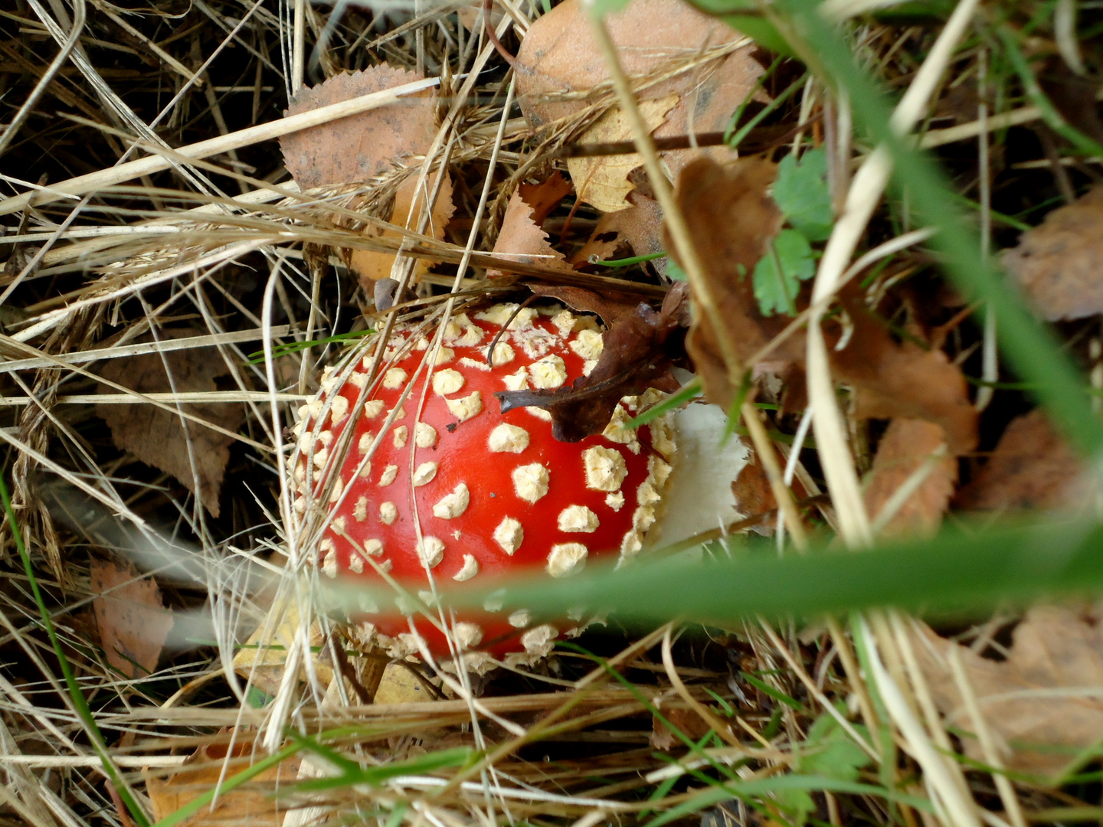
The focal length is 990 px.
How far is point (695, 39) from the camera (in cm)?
17.5
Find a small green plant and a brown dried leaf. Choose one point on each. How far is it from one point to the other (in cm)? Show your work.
Small green plant: at (800, 230), depth: about 14.1 cm
Brown dried leaf: at (868, 348), depth: about 13.8 cm
Gap across the image: about 1.9 cm
Depth gap = 14.1 - 13.8 = 0.3 cm
Straight-line distance = sqrt(gap across the image^2 + depth gap^2) = sqrt(1.9^2 + 0.3^2) = 1.9 cm
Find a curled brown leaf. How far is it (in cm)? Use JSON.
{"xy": [616, 371], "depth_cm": 17.9}
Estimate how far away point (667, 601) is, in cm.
9.0
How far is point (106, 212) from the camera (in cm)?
26.2
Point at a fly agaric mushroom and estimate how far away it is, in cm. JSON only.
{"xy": [473, 473], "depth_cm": 17.8}
